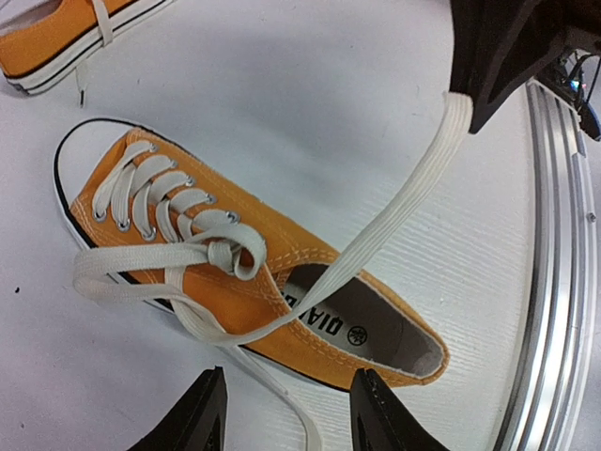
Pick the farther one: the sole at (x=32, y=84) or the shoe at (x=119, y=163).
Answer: The sole.
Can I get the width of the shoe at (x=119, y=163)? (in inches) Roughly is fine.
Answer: ~3 in.
